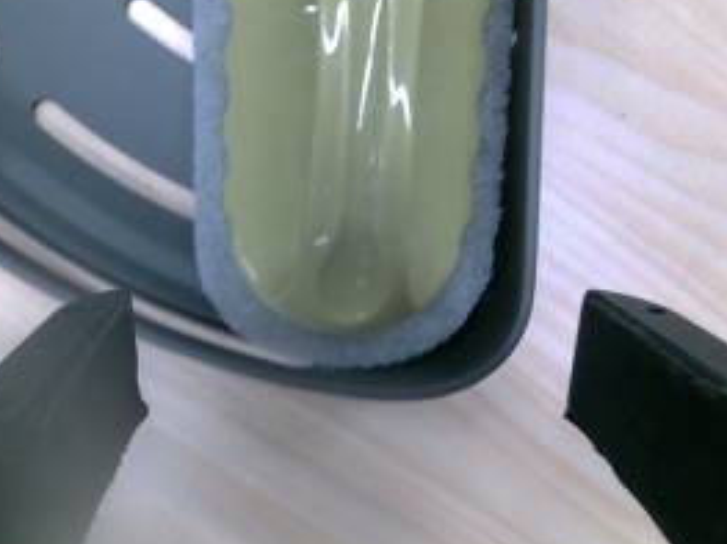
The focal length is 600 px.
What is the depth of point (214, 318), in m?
0.186
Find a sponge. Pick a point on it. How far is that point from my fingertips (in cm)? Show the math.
Where the fingertips would meet: pixel (347, 324), depth ≈ 11.2 cm
Sponge: pixel (338, 321), depth ≈ 14.7 cm
Forward = object depth − fingertip depth = 14.7 − 11.2 = 3.5 cm
Right of the fingertips ≈ 0.1 cm
Down from the fingertips ≈ 0.1 cm
Total distance = √(forward² + right² + down²) = √(3.5² + 0.1² + 0.1²) = 3.5 cm
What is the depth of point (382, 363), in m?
0.161
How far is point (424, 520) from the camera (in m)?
0.198
